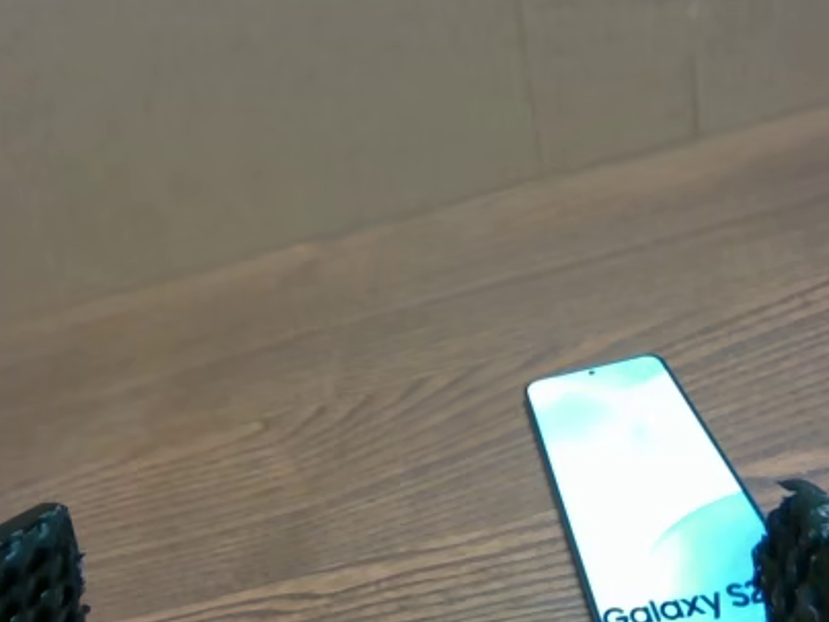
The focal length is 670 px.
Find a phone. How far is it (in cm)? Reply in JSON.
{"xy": [661, 516], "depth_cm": 27.4}
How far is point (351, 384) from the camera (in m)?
0.417
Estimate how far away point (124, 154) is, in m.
0.581
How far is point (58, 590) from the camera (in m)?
0.078
